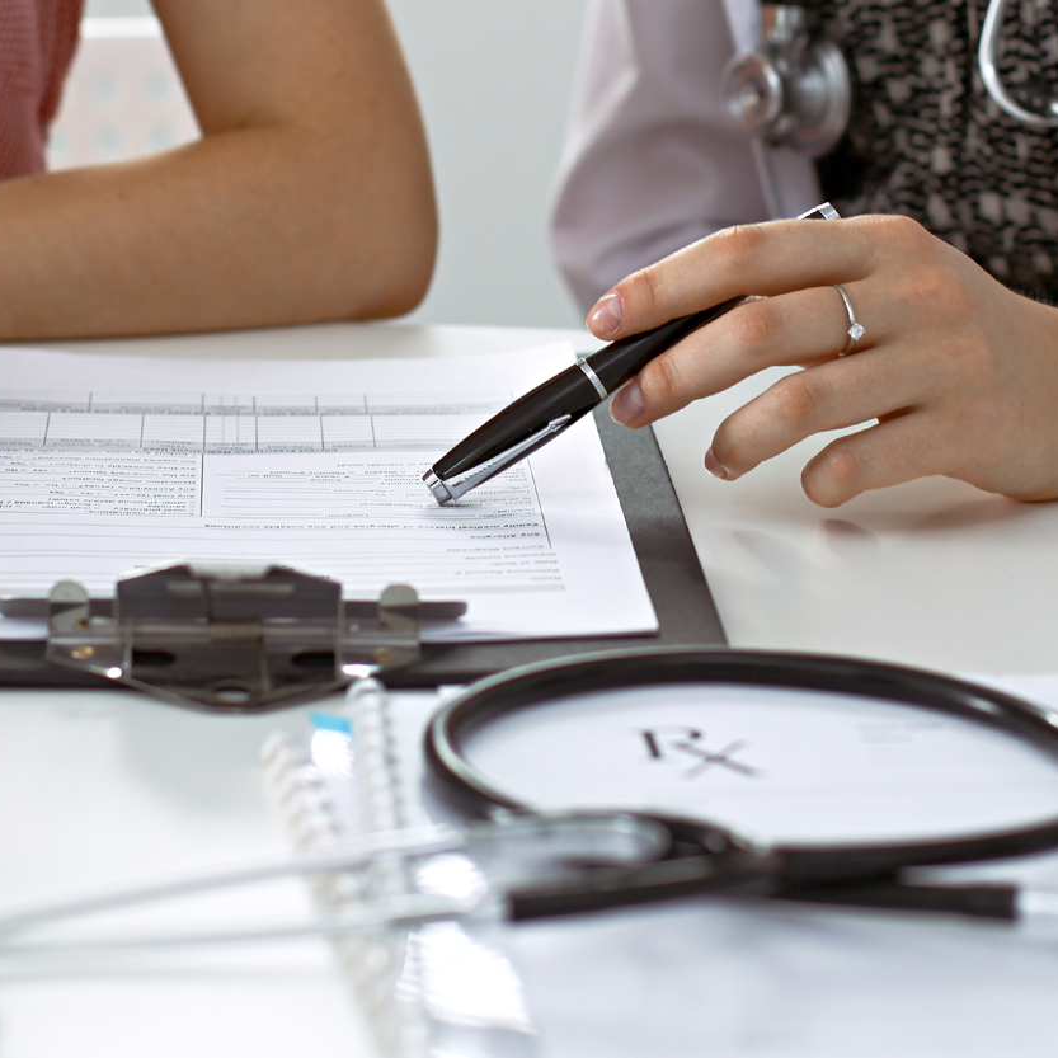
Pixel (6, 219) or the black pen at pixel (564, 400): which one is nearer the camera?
the black pen at pixel (564, 400)
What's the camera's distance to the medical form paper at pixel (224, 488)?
63.0 cm
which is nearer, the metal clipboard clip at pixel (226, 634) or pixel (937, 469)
the metal clipboard clip at pixel (226, 634)
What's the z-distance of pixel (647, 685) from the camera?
47.4 cm
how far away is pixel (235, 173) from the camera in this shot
87.7 cm
